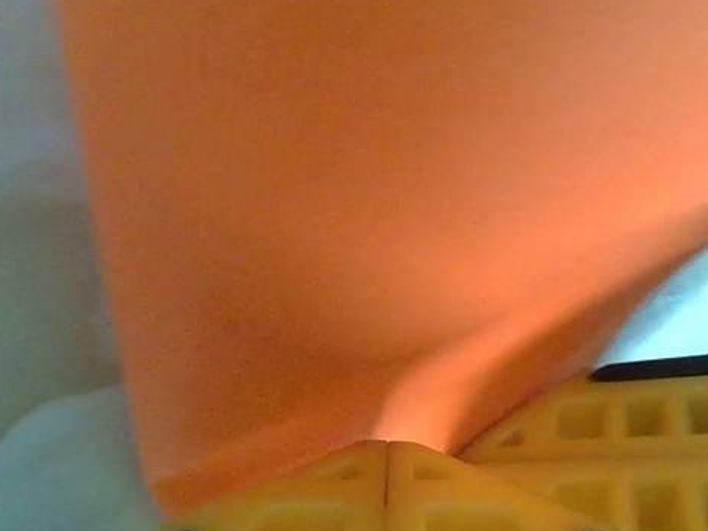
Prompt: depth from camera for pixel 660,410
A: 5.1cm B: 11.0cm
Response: B

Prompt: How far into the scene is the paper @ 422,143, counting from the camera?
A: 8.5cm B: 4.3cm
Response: A

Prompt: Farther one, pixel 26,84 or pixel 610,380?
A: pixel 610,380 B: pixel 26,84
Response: A

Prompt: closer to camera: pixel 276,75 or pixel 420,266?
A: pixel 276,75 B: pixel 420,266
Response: A

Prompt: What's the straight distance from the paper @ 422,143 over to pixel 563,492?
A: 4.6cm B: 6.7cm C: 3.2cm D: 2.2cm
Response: B

